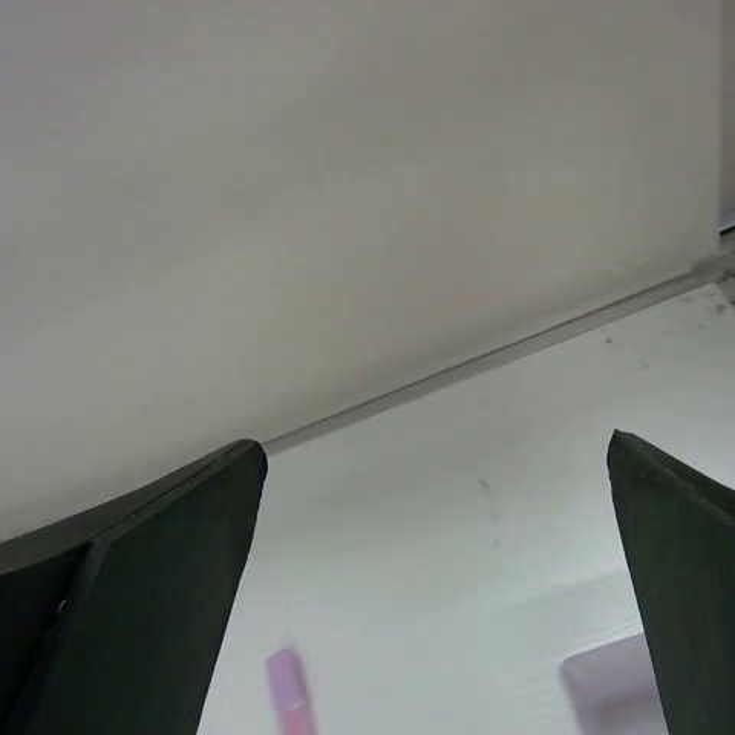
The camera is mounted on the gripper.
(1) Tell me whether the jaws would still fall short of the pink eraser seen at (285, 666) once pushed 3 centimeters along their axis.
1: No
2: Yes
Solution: 2
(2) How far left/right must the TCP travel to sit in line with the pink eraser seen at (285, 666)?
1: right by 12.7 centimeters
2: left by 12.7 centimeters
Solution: 2
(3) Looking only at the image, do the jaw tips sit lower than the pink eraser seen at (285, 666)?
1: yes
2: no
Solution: 2
